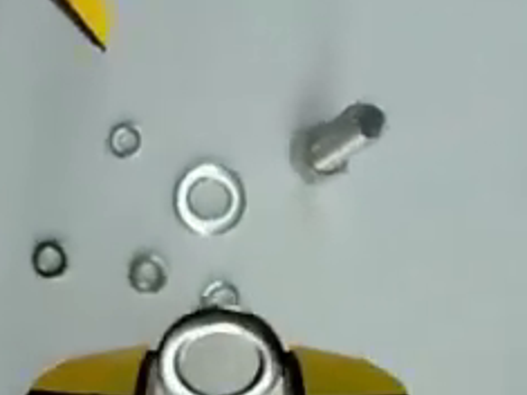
Question: If the arm was aimed at the round silver large washer at <205, 173> but stopped at the small silver washer at <124, 140>, on which side of its target did it miss, right or left?
Answer: left

Question: Split the photo with one vertical cut so the small silver washer at <124, 140> and the round silver large washer at <205, 173> land in different parts: is the round silver large washer at <205, 173> in the left or right part?
Answer: right

